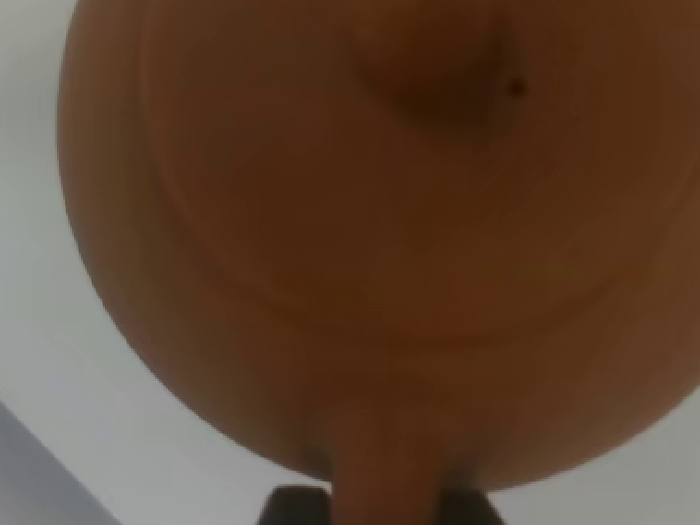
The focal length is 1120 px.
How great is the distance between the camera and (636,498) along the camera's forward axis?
0.295 m

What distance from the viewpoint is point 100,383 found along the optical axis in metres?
0.314

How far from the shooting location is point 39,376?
31.8cm

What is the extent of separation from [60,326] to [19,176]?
0.047 metres

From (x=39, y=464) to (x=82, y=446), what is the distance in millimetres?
17

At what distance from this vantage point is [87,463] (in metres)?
0.332

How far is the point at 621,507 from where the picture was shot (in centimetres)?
29.8

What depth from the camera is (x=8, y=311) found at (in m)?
0.308

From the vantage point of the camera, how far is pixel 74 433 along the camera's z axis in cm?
32.7

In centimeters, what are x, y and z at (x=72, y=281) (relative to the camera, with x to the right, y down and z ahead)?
(-7.3, 0.5, 29.6)

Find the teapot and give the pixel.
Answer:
[434,145]

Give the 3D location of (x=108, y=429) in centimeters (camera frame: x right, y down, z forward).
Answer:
(-6.9, 4.8, 32.3)

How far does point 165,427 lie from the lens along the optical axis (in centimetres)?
31.7
